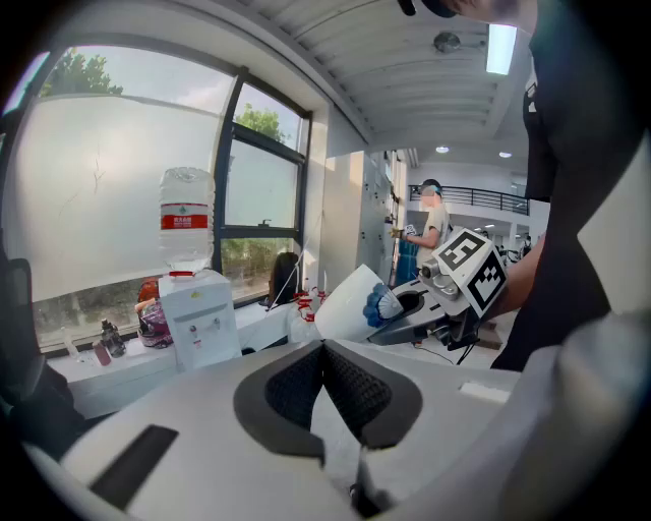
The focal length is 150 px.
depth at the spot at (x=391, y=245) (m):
2.36
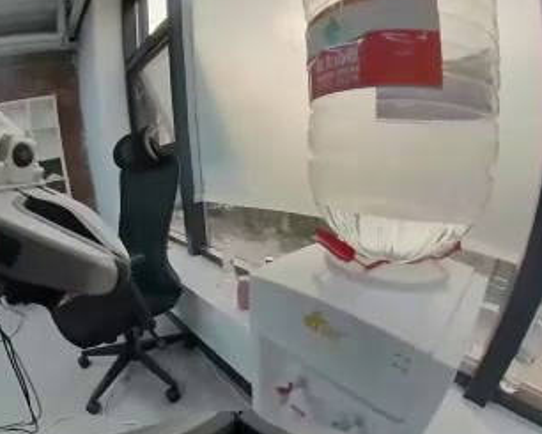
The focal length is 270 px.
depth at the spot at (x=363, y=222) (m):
0.31
